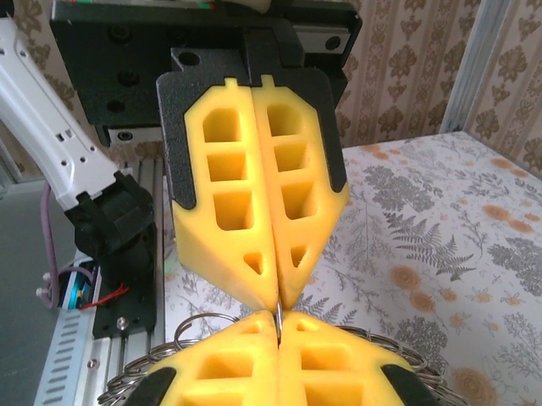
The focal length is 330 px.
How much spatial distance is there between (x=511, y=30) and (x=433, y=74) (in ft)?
0.52

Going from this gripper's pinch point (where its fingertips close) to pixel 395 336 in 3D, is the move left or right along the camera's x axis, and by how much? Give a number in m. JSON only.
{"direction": "right", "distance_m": 0.143}

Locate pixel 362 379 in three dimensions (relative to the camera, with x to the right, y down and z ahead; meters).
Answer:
(0.016, 0.032, 0.059)

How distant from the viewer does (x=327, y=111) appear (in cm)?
10.0

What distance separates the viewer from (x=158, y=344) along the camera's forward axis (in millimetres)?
384

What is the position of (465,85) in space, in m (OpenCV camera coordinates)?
(0.461, -0.283, 0.786)

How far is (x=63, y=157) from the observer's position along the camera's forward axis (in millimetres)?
340

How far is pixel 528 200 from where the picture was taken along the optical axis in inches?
22.84

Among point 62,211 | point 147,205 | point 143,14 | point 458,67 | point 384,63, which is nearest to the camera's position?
point 143,14

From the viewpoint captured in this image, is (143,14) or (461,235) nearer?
(143,14)

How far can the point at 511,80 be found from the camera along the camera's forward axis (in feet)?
2.30

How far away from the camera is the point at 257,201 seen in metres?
0.09

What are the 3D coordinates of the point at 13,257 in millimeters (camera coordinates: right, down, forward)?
(-393, 83, 493)

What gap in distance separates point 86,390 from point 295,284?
37.0cm

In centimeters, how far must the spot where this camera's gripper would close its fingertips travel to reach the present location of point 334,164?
5.0

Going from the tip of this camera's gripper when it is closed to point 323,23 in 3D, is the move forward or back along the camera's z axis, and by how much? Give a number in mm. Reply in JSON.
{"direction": "forward", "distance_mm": 31}

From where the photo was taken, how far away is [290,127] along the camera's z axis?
102 millimetres

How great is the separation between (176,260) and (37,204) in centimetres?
31.7

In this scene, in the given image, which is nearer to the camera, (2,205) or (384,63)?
(2,205)

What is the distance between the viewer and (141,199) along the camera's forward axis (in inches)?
15.47

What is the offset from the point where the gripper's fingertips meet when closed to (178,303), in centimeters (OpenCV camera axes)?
(-12.5, 9.5, 33.4)

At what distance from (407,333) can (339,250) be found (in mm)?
148

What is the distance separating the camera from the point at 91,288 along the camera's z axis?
0.45 metres

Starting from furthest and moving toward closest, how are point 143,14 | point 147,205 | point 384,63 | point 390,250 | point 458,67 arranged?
point 458,67
point 384,63
point 390,250
point 147,205
point 143,14

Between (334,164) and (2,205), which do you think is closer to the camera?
(334,164)

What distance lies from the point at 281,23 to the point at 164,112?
0.163 ft

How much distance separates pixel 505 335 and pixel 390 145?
462 mm
